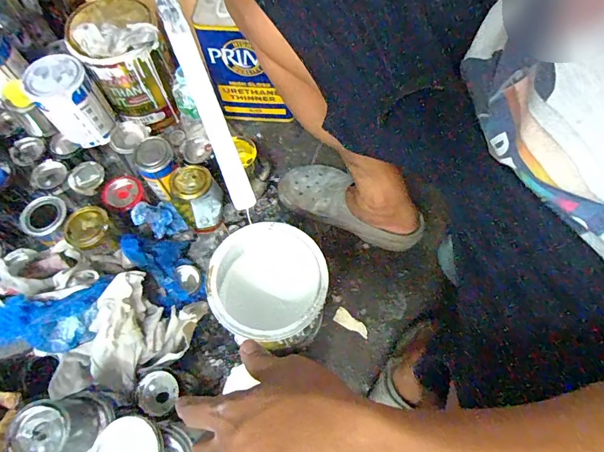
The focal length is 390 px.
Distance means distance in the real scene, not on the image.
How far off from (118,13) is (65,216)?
1.312ft

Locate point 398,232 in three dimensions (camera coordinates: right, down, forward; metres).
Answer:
(0.171, 0.011, 0.701)

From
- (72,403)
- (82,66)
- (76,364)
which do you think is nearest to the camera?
(72,403)

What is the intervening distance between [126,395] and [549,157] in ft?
2.016

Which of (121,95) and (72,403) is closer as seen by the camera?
(72,403)

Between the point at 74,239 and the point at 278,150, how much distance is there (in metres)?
0.430

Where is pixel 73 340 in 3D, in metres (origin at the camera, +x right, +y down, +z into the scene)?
(-0.357, 0.178, 0.613)

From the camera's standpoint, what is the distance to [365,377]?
0.655 meters

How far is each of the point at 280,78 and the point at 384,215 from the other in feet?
0.948

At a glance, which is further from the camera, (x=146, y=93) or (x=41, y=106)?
(x=146, y=93)

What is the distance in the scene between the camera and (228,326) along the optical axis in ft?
1.681

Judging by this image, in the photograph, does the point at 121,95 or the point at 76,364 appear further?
the point at 121,95

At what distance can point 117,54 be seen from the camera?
26.90 inches

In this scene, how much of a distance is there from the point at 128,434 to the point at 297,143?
61.3cm

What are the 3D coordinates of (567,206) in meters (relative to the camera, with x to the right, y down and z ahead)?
(0.199, -0.015, 0.296)

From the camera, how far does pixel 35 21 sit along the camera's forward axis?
812 mm

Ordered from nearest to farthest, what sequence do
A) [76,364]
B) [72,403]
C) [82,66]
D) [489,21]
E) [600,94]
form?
[600,94], [489,21], [72,403], [76,364], [82,66]

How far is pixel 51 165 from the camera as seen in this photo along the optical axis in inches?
30.10

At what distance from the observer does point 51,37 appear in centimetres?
85.8

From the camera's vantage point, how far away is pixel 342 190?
0.723 meters

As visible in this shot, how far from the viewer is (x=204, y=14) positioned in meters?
0.670

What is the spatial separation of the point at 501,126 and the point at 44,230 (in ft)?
2.201

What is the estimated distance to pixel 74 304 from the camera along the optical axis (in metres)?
0.583
